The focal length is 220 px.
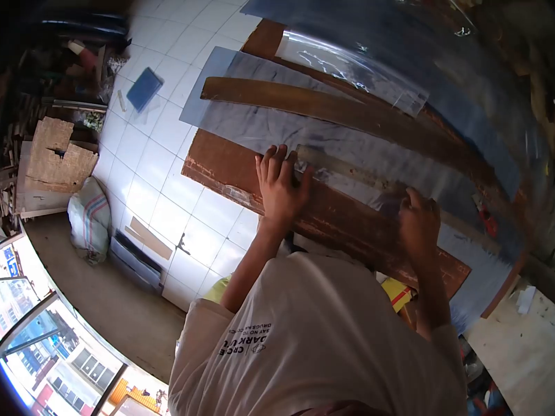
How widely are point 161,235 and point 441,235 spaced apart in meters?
1.87

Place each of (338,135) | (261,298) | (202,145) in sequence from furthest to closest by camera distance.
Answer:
(202,145), (338,135), (261,298)

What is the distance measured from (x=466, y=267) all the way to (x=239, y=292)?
0.64m

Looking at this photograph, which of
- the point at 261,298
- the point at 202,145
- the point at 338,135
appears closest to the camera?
the point at 261,298

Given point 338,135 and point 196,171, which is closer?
point 338,135

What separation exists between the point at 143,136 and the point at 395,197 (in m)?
1.83

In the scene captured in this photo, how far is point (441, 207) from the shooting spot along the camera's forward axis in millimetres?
389

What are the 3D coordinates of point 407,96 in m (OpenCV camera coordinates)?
(0.259, -0.231, 0.336)

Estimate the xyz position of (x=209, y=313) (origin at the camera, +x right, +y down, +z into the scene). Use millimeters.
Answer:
(-118, 176, 320)

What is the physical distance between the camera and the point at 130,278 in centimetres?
173.6

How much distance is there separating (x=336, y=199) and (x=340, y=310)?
0.25m

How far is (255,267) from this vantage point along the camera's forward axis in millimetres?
392

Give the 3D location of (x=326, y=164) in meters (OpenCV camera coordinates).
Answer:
(0.095, -0.087, 0.412)

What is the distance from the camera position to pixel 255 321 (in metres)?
0.25

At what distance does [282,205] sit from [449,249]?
46.1cm

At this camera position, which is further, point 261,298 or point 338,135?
point 338,135

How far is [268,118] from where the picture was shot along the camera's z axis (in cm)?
40.1

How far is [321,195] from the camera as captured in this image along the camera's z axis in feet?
1.44

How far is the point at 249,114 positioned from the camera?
405mm

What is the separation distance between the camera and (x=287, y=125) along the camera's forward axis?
0.40 meters

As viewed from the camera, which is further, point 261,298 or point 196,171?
point 196,171

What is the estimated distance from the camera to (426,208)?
32.6 centimetres

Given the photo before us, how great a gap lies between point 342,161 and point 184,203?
146.0 centimetres
